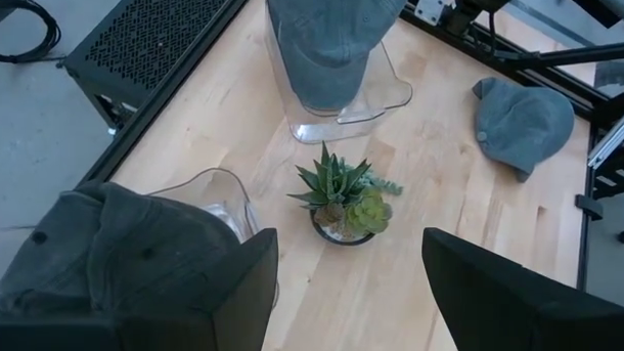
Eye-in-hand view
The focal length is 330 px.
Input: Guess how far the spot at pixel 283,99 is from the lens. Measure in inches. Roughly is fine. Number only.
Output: 21
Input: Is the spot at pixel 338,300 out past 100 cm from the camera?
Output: no
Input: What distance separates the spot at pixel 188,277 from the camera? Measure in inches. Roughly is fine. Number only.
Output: 12
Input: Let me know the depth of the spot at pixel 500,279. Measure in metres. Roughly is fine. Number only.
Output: 0.07
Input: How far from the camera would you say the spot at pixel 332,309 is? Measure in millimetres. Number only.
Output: 444
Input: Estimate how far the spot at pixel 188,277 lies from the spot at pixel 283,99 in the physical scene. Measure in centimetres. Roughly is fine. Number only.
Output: 32
